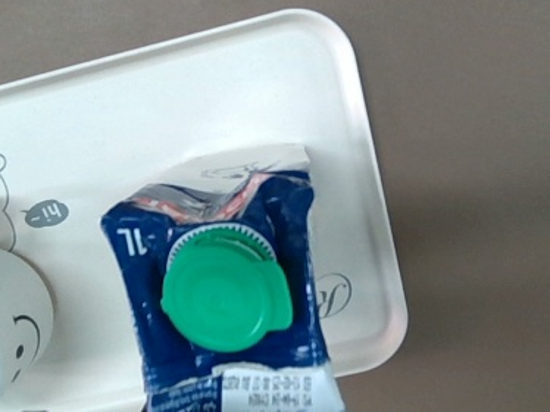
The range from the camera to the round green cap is 148 mm.
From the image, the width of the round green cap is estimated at 33 mm.
